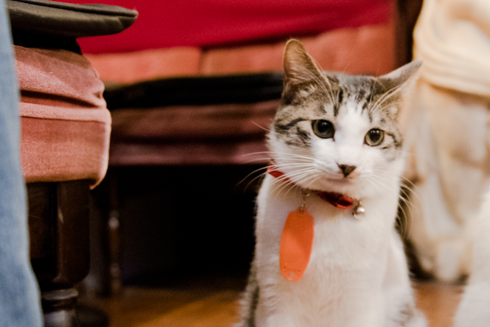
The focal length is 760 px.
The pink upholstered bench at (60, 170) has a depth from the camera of 612mm.
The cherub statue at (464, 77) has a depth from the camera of 1383mm.
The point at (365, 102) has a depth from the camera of 660mm.
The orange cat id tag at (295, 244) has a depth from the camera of 647mm.
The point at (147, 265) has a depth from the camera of 1598mm.
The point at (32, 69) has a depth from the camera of 587mm.
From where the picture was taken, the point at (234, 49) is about 1539mm away.
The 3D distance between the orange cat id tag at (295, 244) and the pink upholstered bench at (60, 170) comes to 200mm.
